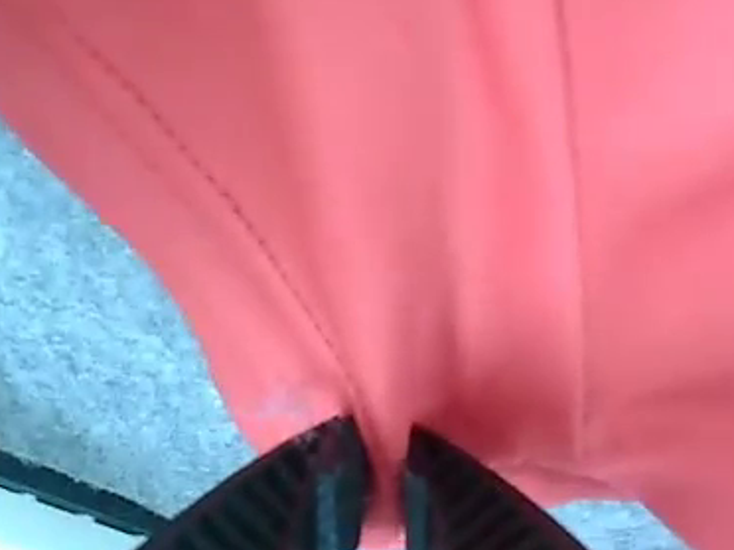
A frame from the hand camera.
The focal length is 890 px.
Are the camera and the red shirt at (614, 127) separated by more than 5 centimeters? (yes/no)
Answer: Yes.
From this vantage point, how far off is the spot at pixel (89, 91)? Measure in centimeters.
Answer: It's roughly 13.4 centimeters from the lens.
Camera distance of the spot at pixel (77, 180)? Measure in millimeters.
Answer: It's roughly 151 millimeters from the lens.
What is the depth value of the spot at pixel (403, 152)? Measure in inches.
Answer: I'd say 4.9 inches.
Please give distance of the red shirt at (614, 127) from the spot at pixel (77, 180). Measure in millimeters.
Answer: About 87 millimeters apart.
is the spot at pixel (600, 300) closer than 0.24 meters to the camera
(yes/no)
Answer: Yes.
